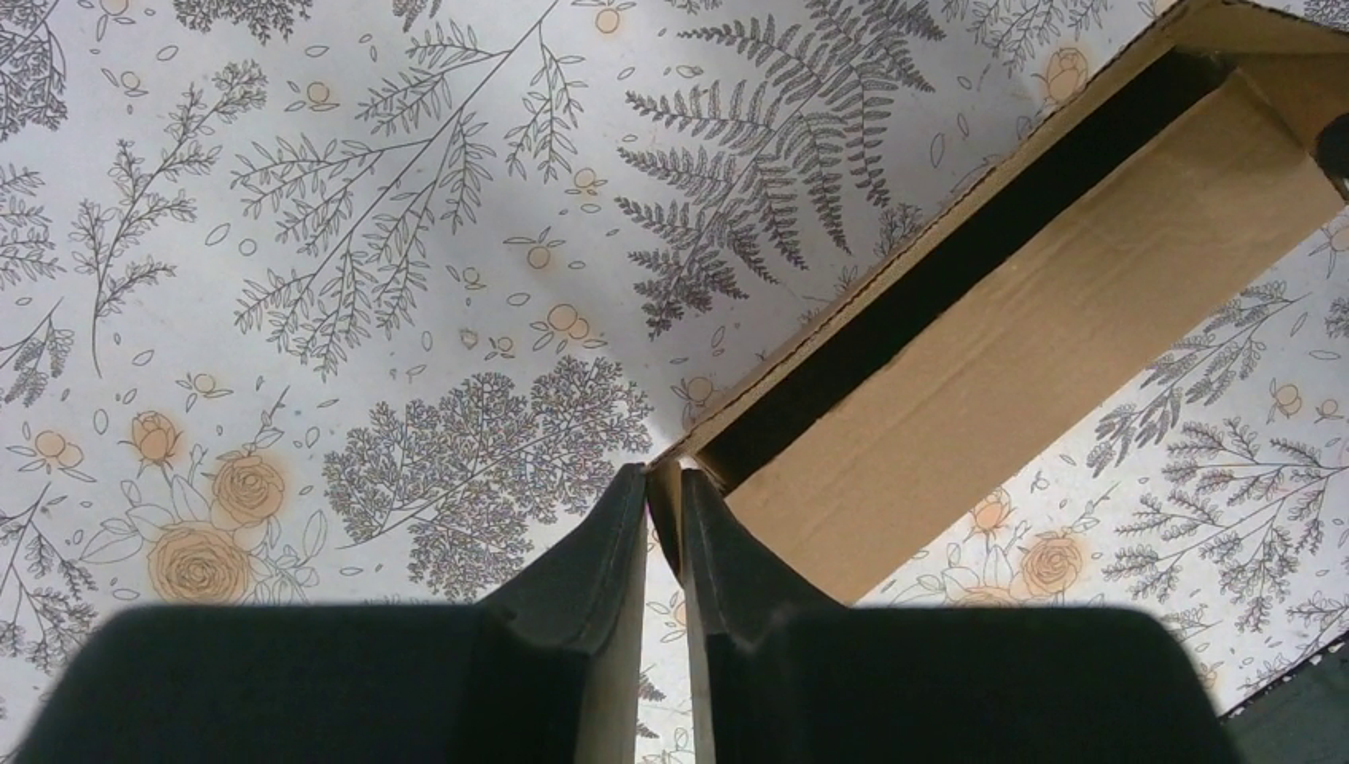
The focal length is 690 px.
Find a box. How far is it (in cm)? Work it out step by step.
Position in the image: (1220, 194)
Opposite edges: (944, 214), (1105, 399)
Apparent size = √((1105 − 944)² + (399 − 214)²) = 245 px
Physical size ≈ 6.5 cm
Depth = focal length × physical size ÷ apparent size = 690 × 6.5 ÷ 245 = 18.3 cm
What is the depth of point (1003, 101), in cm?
25.8
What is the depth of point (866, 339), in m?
0.190
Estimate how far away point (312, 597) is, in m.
0.277
